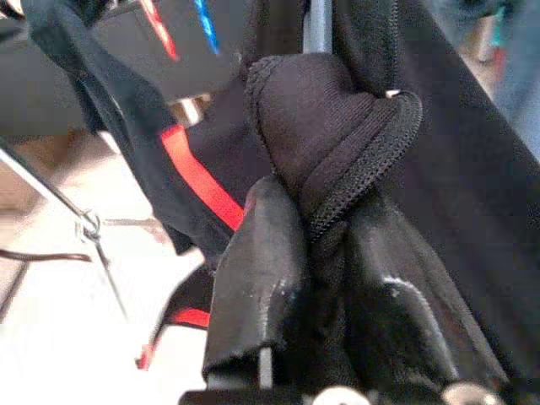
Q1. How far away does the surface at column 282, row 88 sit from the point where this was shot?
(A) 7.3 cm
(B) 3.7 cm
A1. (A) 7.3 cm

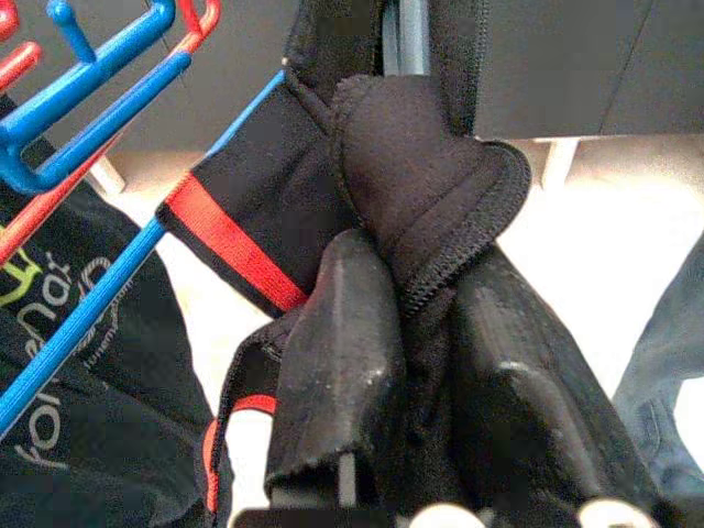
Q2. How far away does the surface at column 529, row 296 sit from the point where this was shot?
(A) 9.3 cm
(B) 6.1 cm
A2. (B) 6.1 cm

